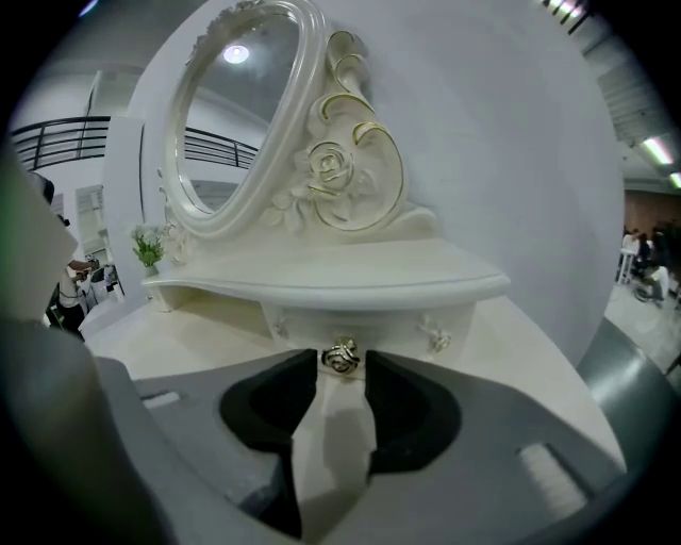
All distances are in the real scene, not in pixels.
The segment joining the point at column 263, row 252 and the point at column 297, row 163 has a length of 15.1 cm.
The point at column 370, row 185 and the point at column 461, row 283 are 15.0 cm apart.
The real-world distance between the point at column 225, row 301 and the point at column 379, row 204 is approximately 34.3 cm.
The point at column 297, row 163 lies at roughly 19.1 cm from the camera.
Out of the point at column 379, row 204 and the point at column 347, row 389, the one further from the camera is the point at column 379, row 204.
Out of the point at column 461, row 283 and the point at column 225, row 301, the one further from the camera is the point at column 225, row 301.
Comparing the point at column 370, row 185 with the point at column 263, row 252, the object at greater depth is the point at column 263, row 252.
